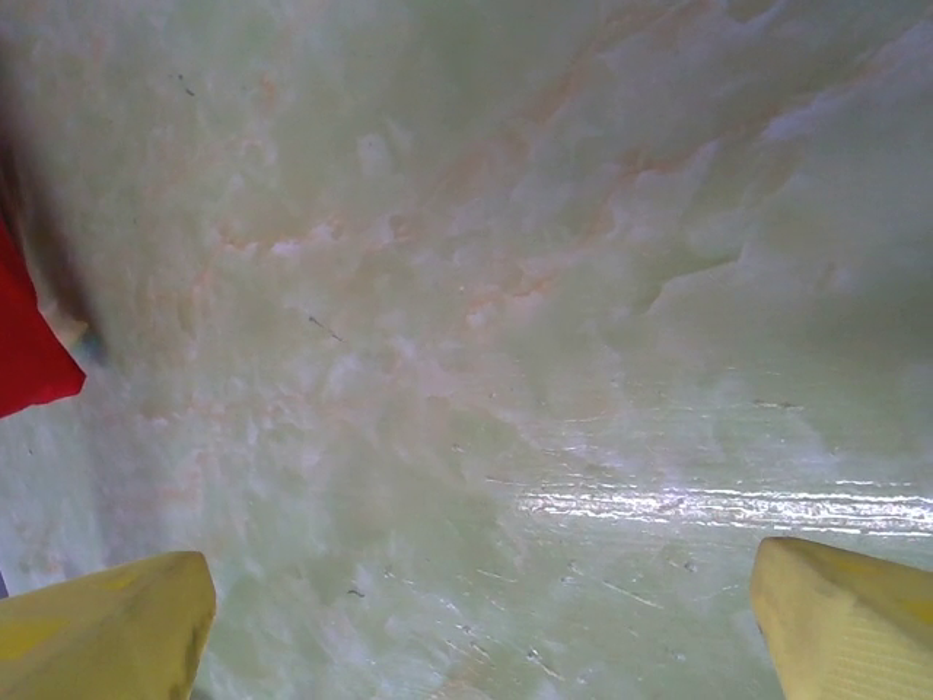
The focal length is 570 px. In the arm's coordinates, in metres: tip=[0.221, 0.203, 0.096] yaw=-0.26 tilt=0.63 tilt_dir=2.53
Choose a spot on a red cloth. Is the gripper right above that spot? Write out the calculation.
Red cloth: at (40, 372)
Where the gripper would land: (646, 421)
Gap right in the image ≈ -0.308 m
Gap up in the image ≈ -0.016 m (measured parallel to the ground, though from here the point appears above the landing spot)
Image right, in the arm's axes = (cos(yaw), sin(yaw)) = (cos(-0.26), sin(-0.26)) = (0.966, -0.257)
Image up, in the arm's axes = (-sin(yaw), cos(yaw)) = (0.257, 0.966)
Move = gap right * image right + gap up * image up = -0.308 * (0.966, -0.257) + (-0.016) * (0.257, 0.966) = (-0.302, 0.064) m
Target = tip + move = (0.221, 0.203) + (-0.302, 0.064) = (-0.081, 0.267) m
Distance to move = sqrt((-0.302)^2 + 0.064^2) = 0.309 m
Lined up (within 0.02 m)? 0.309 >= 0.02, so no
